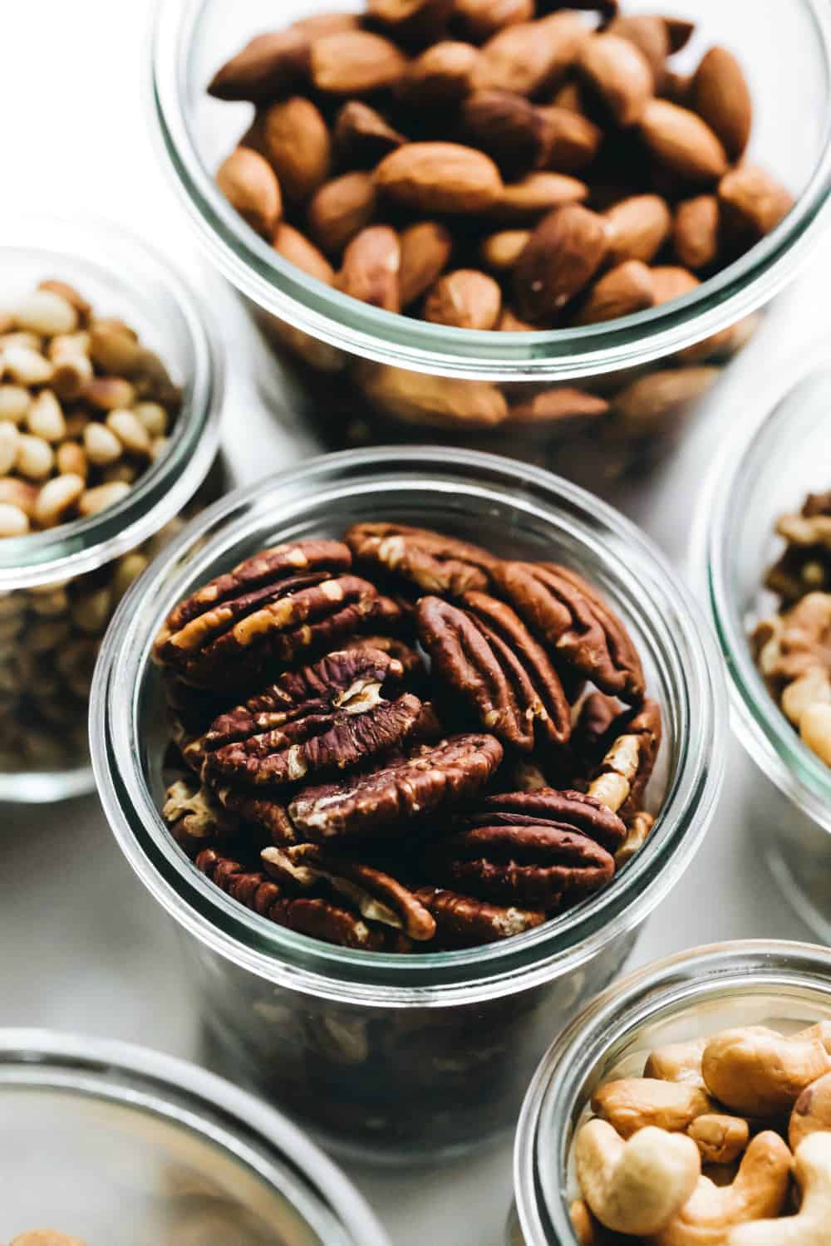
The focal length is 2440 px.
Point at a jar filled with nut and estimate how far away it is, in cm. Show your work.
Position in the image: (408, 777)
Endpoints: (353, 1151), (452, 453)
Size in pixels = sqrt((452 - 353)**2 + (1151 - 453)**2) = 705 px
Actual size ~ 10.5 cm
Distance from the camera = focal length * actual size / size in pixels = 2440 * 10.5 / 705 = 36.3 cm
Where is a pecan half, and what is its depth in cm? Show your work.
Position in the image: (313, 722)
Endpoints: (206, 762), (410, 694)
Size in pixels = sqrt((410 - 206)**2 + (762 - 694)**2) = 215 px
Actual size ~ 3.1 cm
Distance from the camera = focal length * actual size / size in pixels = 2440 * 3.1 / 215 = 35.2 cm
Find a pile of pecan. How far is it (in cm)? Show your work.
Position in the image: (404, 739)
Endpoints: (172, 709), (651, 769)
Size in pixels = sqrt((651 - 172)**2 + (769 - 709)**2) = 483 px
Actual size ~ 7.1 cm
Distance from the camera = focal length * actual size / size in pixels = 2440 * 7.1 / 483 = 35.9 cm
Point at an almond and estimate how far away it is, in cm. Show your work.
Position in the image: (431, 398)
Endpoints: (358, 383), (507, 413)
Size in pixels = sqrt((507 - 358)**2 + (413 - 383)**2) = 152 px
Actual size ~ 2.4 cm
Distance from the camera = focal length * actual size / size in pixels = 2440 * 2.4 / 152 = 38.5 cm
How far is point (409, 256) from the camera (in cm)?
40.2
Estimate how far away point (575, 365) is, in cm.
38.5
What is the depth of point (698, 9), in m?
0.444
